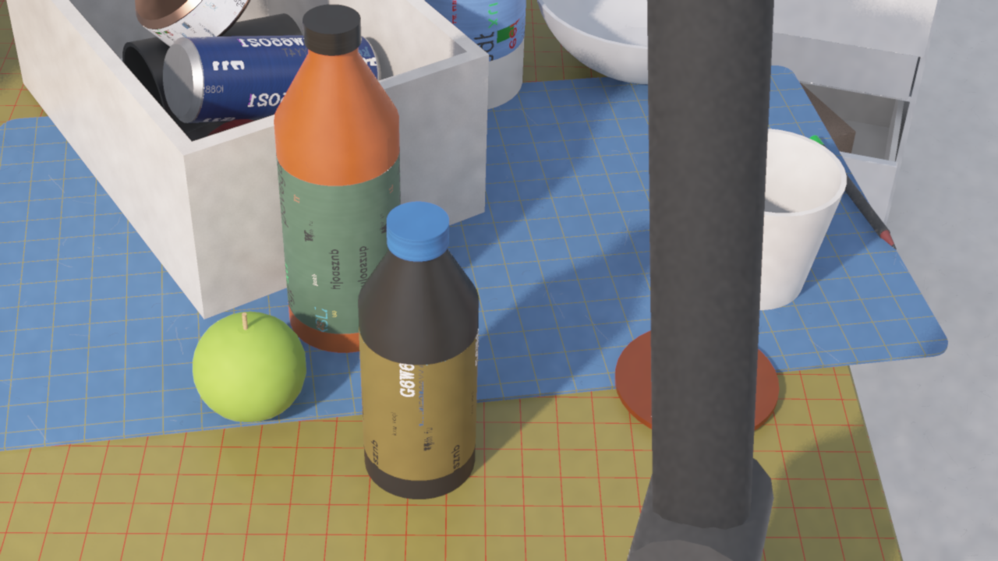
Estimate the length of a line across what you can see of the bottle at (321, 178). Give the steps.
Physical size: about 6.6 cm
Opposite edges: (278, 180), (399, 176)
Size in the image = sqrt((399 - 278)^2 + (180 - 176)^2) = 121 px
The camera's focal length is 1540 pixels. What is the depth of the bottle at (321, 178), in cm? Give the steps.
Distance from the camera = focal length * physical size / size in the image = 1540 * 6.6 / 121 = 84.0 cm
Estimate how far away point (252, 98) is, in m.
0.963
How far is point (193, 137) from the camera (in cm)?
105.8
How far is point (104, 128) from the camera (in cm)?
96.2
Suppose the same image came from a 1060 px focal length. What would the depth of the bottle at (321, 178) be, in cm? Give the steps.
Distance from the camera = focal length * physical size / size in the image = 1060 * 6.6 / 121 = 57.8 cm
